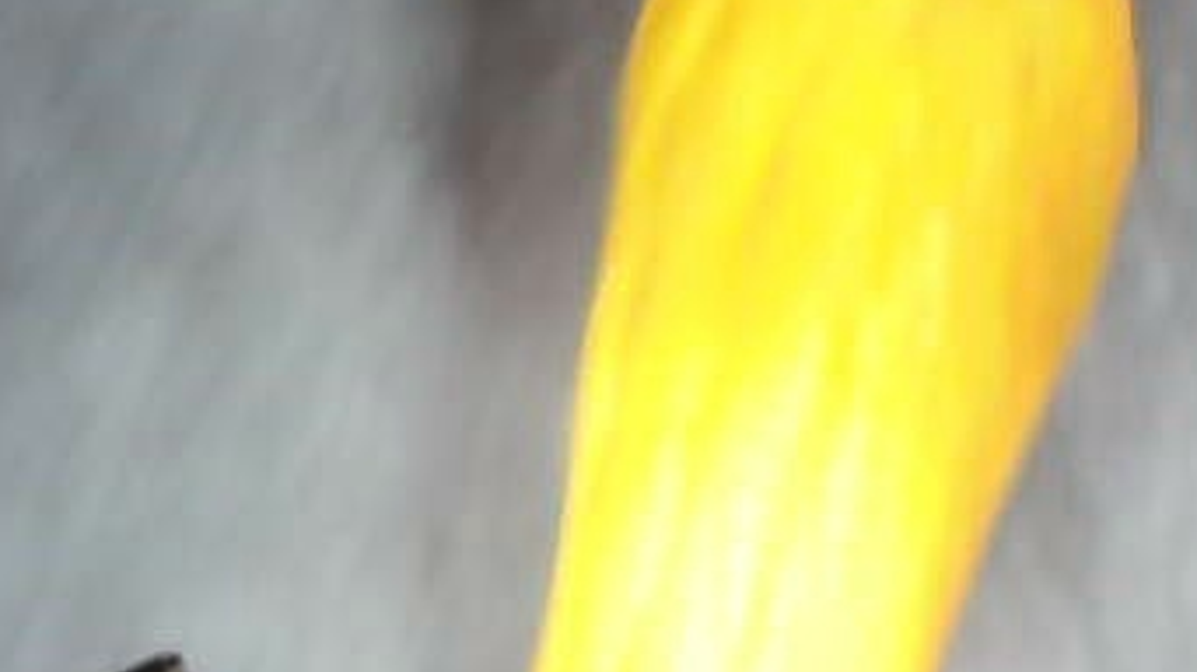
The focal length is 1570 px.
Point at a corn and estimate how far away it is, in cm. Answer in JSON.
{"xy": [813, 474], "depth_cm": 12.4}
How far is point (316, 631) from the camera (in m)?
0.194
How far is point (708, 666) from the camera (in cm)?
12.9
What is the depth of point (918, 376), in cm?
12.3
